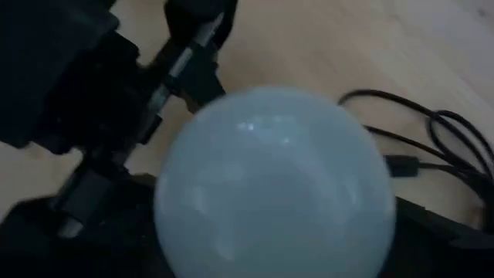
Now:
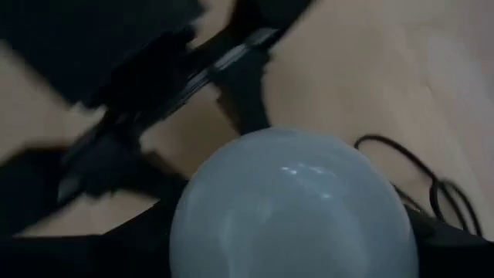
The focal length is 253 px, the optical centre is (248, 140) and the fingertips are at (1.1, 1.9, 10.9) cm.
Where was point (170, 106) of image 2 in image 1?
[144, 126]
